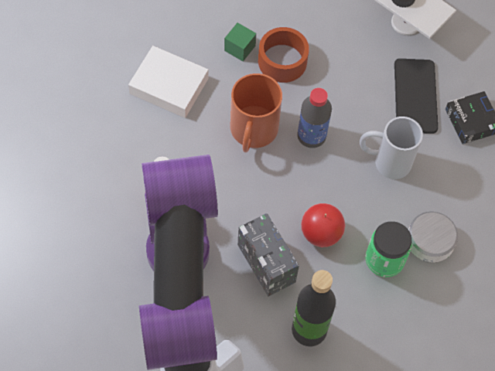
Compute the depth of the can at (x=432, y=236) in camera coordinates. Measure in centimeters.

185 centimeters

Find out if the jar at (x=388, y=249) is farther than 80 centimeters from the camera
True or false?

True

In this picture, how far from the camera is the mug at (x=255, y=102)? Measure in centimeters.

197 centimeters

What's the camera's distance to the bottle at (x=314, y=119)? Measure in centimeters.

186 centimeters

